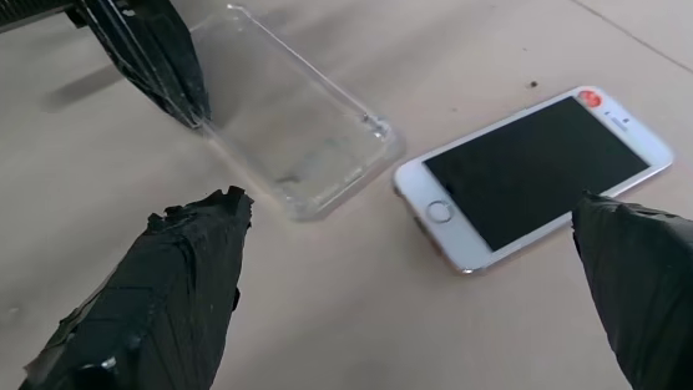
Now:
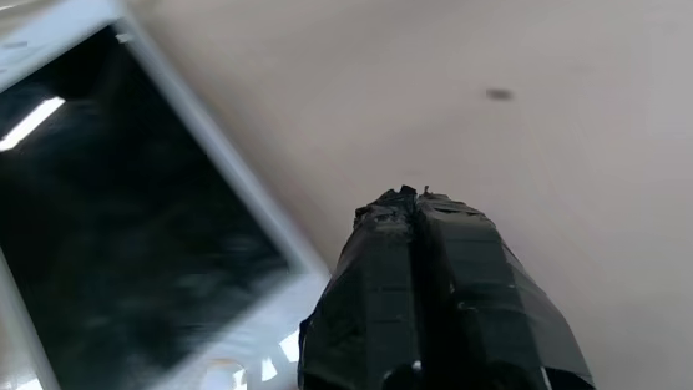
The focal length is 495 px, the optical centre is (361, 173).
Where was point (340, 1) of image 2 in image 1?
[386, 23]
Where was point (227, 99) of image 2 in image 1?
[346, 73]
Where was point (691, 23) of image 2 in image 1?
[568, 4]
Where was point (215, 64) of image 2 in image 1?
[332, 60]
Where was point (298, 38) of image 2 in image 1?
[370, 42]
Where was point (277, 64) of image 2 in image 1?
[364, 55]
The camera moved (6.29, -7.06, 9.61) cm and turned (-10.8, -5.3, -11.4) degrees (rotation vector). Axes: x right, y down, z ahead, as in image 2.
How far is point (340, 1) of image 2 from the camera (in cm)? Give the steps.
Same point in image 1: (386, 23)
Lens distortion: small
Without the rotation = (386, 23) rotated by (10.8, 5.3, 11.4) degrees = (478, -75)
Parallax in x = 478 - 340 = 138 px
Pixels from centre = 478 - 361 = 117 px
Depth = (focal length * move right - pixels from centre * move ahead) / parallax = (495 * 6.29 - 117 * 9.61) / 138 = (3113.55 - 1124.37) / 138 = 1989.18 / 138 = 14.4 cm
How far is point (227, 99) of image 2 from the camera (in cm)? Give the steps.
Same point in image 1: (346, 73)
Lens distortion: small
Without the rotation = (346, 73) rotated by (10.8, 5.3, 11.4) degrees = (423, -26)
Parallax in x = 423 - 227 = 196 px
Pixels from centre = 423 - 361 = 62 px
Depth = (focal length * move right - pixels from centre * move ahead) / parallax = (495 * 6.29 - 62 * 9.61) / 196 = (3113.55 - 595.82) / 196 = 2517.73 / 196 = 12.8 cm
